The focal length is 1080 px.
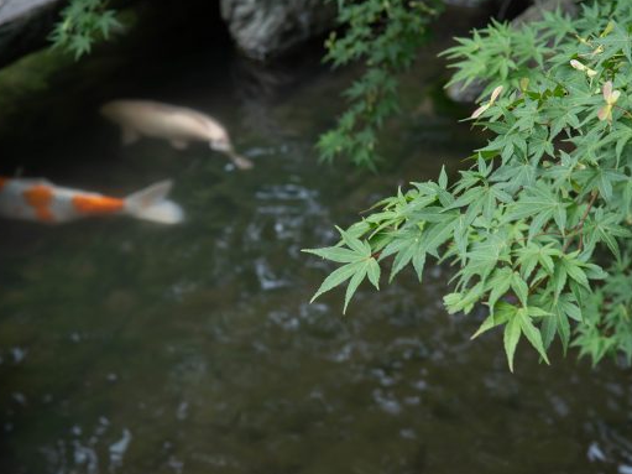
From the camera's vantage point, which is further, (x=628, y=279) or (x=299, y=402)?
(x=299, y=402)

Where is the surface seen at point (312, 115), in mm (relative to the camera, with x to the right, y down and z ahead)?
(-22, -725, 6433)

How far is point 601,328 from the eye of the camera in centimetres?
376

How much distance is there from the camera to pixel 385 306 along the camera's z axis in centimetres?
507

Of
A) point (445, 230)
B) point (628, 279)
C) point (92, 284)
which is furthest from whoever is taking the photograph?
point (92, 284)

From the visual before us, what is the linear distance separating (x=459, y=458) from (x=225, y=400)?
104 centimetres

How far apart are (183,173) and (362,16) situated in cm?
214

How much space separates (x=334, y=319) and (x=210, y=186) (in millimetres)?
1332

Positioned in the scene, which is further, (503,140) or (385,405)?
(385,405)

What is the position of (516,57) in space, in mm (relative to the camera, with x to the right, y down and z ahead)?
(603, -540, 3218)

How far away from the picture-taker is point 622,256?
14.1ft

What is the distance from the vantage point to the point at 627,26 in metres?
2.44

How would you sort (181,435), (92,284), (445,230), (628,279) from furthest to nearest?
1. (92,284)
2. (181,435)
3. (628,279)
4. (445,230)

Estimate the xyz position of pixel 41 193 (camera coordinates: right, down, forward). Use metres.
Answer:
(-1.45, -0.23, 5.73)

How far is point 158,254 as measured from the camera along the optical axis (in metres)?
5.52

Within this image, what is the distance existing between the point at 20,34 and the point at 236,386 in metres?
2.39

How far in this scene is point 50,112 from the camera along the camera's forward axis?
6773 millimetres

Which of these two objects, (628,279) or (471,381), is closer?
(628,279)

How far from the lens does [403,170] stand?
5.83m

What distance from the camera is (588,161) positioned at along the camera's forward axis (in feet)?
7.08

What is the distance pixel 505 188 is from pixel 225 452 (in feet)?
8.34

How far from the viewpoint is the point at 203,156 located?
6.24m

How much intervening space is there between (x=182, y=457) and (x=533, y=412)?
1450 mm
